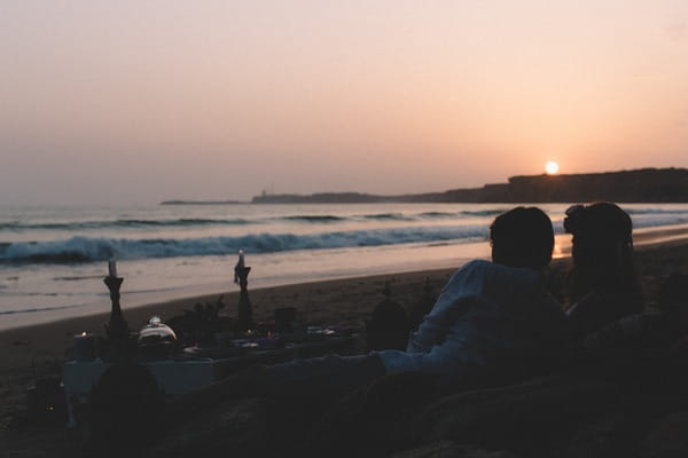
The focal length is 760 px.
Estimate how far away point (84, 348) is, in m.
5.188
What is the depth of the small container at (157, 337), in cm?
513.7
